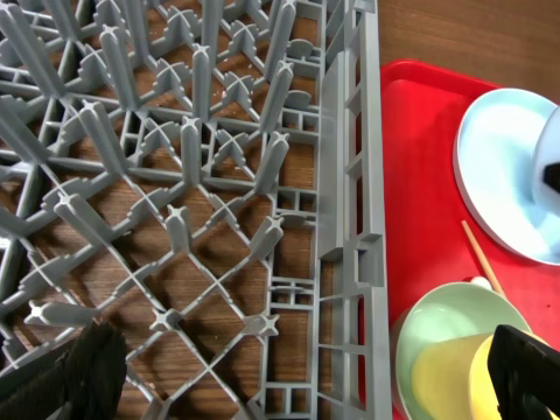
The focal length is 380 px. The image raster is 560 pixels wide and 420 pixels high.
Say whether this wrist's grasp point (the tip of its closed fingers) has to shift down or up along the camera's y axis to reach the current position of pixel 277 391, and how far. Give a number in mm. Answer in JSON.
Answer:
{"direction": "down", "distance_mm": 90}

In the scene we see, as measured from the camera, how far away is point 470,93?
38.1 centimetres

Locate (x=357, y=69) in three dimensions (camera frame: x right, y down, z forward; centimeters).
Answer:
(6.6, -11.8, 31.5)

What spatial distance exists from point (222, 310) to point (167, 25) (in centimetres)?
22.5

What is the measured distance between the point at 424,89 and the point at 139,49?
0.870ft

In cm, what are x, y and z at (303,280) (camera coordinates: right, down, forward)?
(1.8, 5.2, 27.8)

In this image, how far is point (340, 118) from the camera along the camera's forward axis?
0.914ft

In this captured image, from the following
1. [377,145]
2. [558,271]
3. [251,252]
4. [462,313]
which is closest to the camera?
[377,145]

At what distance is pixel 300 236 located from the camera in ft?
0.994

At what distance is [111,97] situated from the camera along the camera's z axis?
0.301 meters

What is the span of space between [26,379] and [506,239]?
0.353 meters

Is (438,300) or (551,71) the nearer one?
(438,300)

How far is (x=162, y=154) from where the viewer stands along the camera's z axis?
0.298m

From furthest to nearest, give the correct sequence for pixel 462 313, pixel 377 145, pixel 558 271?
1. pixel 558 271
2. pixel 462 313
3. pixel 377 145

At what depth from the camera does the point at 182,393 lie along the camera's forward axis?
9.99 inches

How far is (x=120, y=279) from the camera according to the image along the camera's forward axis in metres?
0.268

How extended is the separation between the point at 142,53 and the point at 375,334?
266 mm

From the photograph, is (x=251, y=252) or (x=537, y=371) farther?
(x=251, y=252)

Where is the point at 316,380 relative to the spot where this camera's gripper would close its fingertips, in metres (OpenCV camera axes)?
(0.020, 0.084, 0.164)

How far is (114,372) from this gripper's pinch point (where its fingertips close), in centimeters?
4.6

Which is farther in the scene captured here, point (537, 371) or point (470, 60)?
point (470, 60)

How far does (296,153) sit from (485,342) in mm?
200

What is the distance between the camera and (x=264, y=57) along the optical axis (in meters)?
0.340

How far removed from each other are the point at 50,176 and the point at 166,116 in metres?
0.089

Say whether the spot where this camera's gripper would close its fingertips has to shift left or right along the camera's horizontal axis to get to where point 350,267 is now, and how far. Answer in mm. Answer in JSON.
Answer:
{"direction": "right", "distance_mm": 38}

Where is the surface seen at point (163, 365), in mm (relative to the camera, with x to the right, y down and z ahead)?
(-77, 104, 257)

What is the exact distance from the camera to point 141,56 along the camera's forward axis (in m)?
0.305
